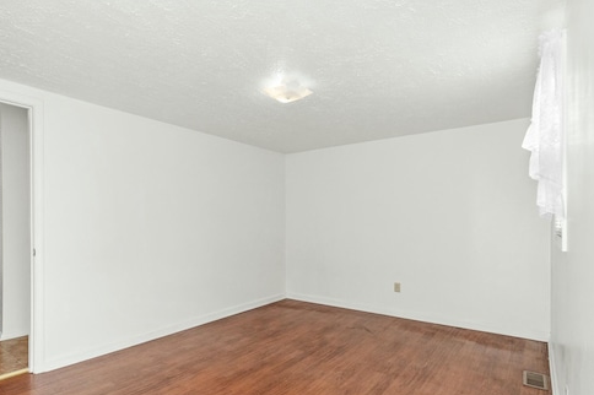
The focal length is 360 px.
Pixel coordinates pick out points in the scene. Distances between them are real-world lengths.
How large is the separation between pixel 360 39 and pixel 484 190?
2.77 metres

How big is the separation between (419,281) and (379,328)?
2.66ft

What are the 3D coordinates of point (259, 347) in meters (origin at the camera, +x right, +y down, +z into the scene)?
(-0.37, 1.47, 3.43)

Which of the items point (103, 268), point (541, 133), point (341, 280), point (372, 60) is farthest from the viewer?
point (341, 280)

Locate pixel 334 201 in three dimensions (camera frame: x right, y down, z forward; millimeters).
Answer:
(515, 74, 5262)

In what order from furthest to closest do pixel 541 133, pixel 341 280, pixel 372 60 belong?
pixel 341 280, pixel 372 60, pixel 541 133

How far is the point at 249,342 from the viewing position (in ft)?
11.7

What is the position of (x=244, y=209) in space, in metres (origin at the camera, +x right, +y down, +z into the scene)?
(-0.73, 0.17, 4.98)

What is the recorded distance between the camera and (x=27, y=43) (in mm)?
2102

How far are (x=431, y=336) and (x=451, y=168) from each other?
192cm

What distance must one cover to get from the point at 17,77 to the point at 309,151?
371 cm

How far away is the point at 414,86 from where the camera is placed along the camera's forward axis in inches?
118

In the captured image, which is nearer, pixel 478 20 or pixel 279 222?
pixel 478 20

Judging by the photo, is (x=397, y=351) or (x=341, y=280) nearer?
(x=397, y=351)

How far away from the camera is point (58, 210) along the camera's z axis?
2.92 meters

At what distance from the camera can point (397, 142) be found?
480cm

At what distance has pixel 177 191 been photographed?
157 inches

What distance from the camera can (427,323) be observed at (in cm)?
438

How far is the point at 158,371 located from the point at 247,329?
132 centimetres

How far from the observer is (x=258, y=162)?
17.2 ft

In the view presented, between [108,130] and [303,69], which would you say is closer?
[303,69]

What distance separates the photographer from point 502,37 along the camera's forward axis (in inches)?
90.2

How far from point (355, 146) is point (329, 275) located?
1852 mm
